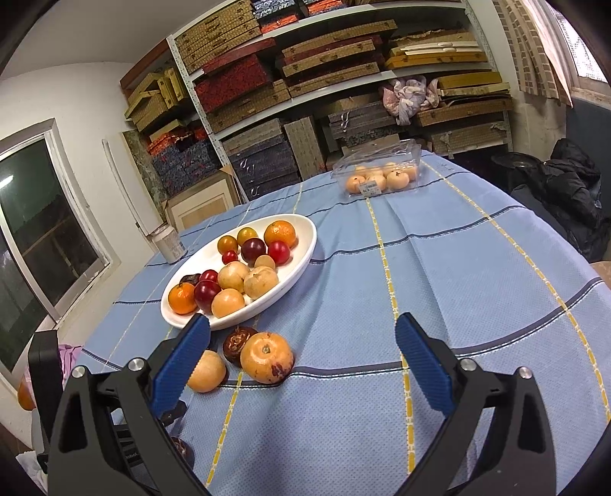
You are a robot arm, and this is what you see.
what's the real distance point column 154, row 204 to point column 207, row 194

1.7 ft

Distance of point column 202, row 79 relative to point column 323, row 283?

5.1 ft

Tell me the distance from the viewpoint to point column 252, row 446.

0.4 ft

